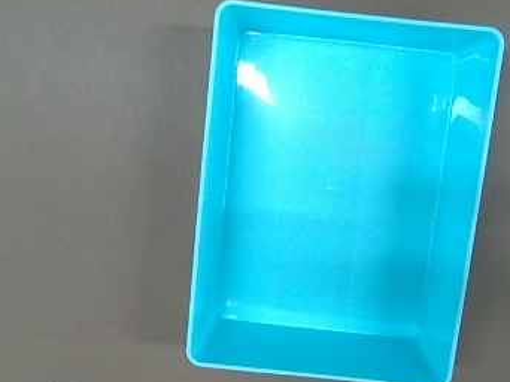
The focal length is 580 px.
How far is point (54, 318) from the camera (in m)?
0.624
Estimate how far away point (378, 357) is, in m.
0.570
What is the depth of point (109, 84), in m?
0.585
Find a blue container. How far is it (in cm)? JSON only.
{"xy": [349, 123], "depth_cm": 59.0}
